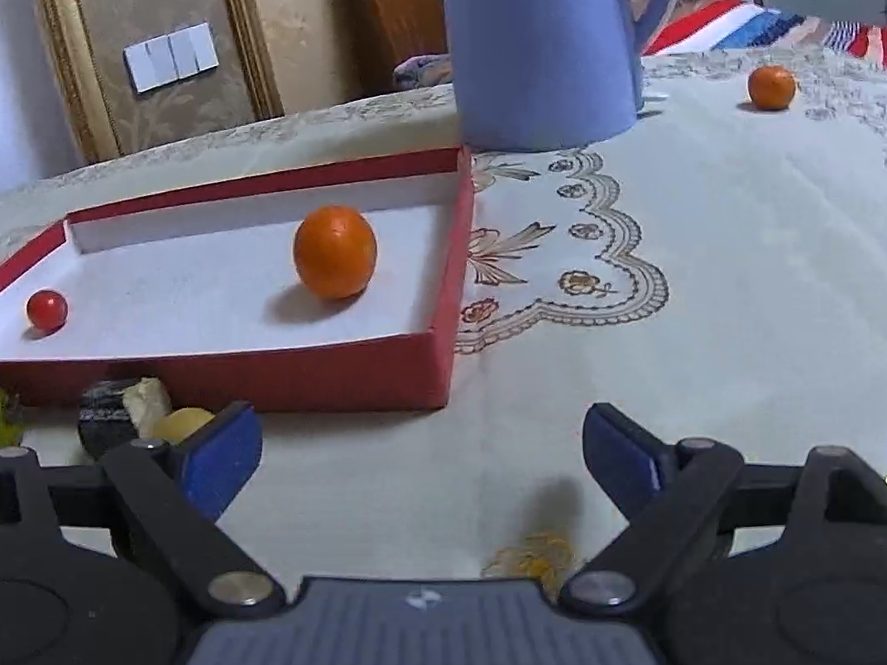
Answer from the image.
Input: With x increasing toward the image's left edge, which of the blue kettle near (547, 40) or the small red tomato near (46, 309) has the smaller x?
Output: the blue kettle
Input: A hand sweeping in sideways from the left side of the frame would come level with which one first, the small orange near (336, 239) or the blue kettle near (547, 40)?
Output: the small orange
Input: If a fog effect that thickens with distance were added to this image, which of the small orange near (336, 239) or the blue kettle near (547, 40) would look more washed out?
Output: the blue kettle
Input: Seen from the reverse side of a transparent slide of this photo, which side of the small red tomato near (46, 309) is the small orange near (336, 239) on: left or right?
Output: left
